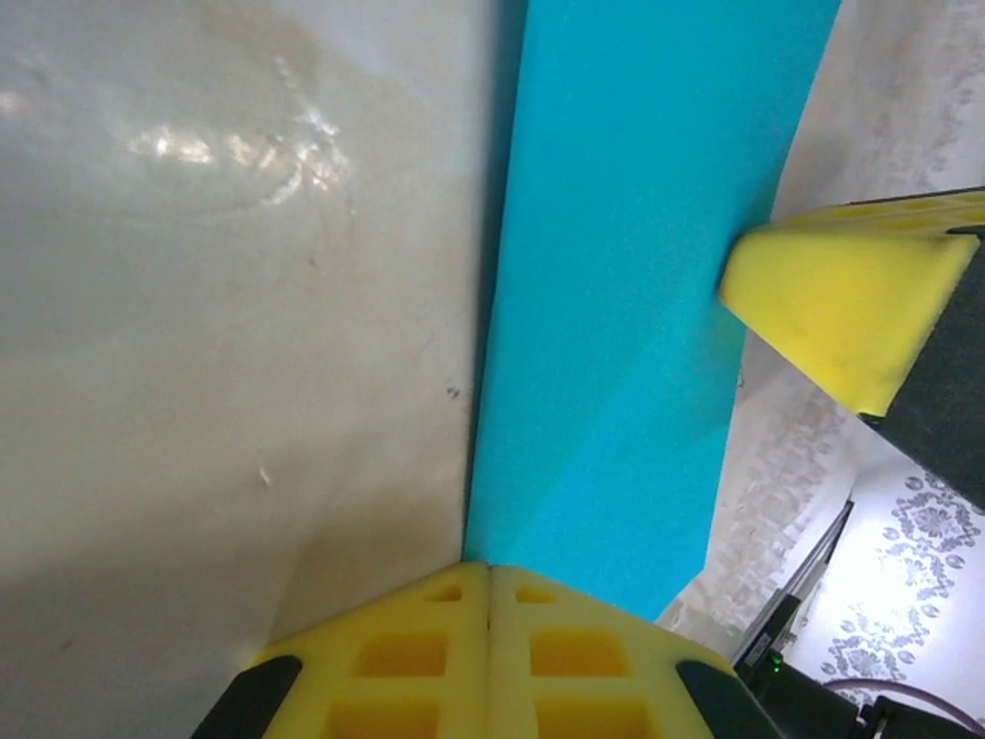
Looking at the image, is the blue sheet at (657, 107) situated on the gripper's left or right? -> From what I can see, right.
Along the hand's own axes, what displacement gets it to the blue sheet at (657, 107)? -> You'd move 24 mm to the right, 69 mm up and 24 mm forward.
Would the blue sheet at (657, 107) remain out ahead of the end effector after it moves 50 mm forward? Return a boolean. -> false
